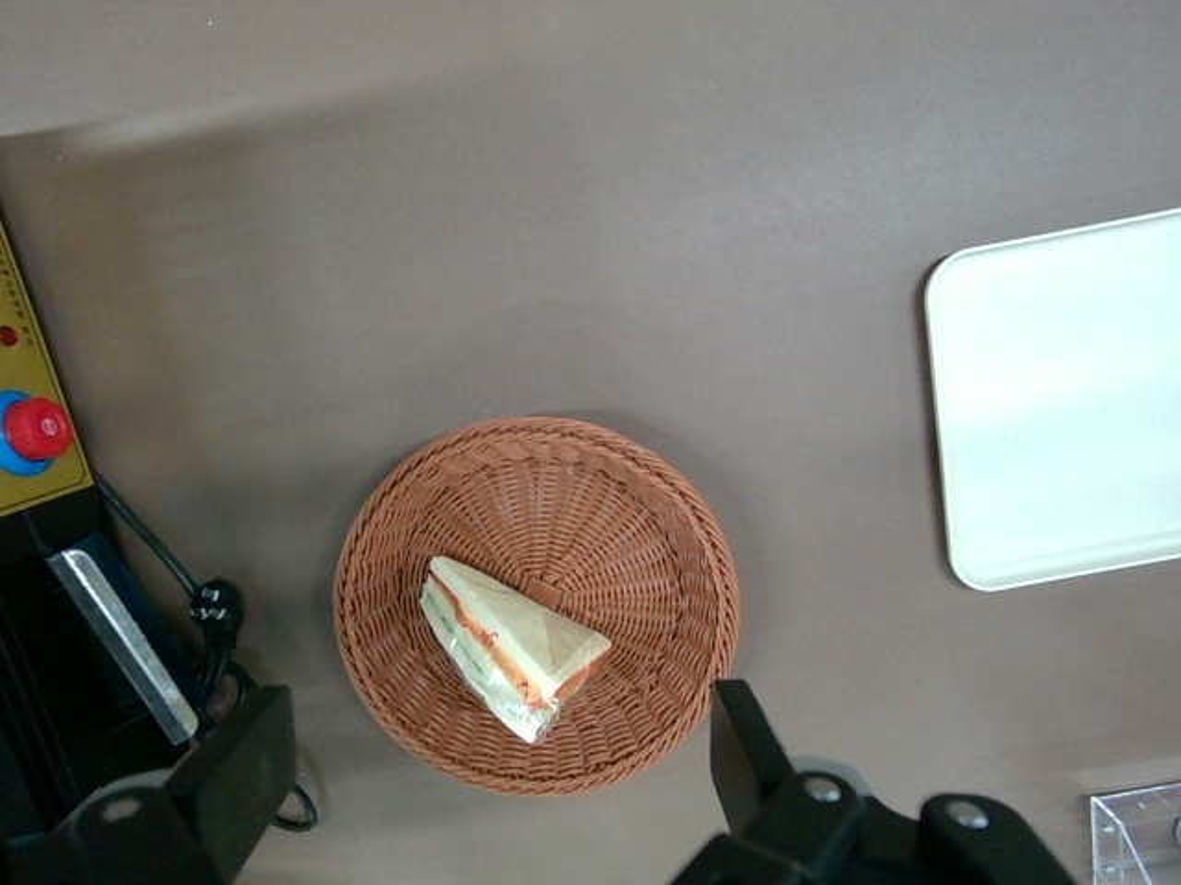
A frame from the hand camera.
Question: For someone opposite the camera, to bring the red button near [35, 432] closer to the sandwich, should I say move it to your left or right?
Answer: left

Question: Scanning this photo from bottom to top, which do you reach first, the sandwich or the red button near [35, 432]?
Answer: the sandwich

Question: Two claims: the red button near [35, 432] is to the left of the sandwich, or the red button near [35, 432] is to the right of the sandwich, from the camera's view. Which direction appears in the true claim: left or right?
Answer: left

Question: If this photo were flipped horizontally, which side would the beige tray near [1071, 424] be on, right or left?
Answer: left

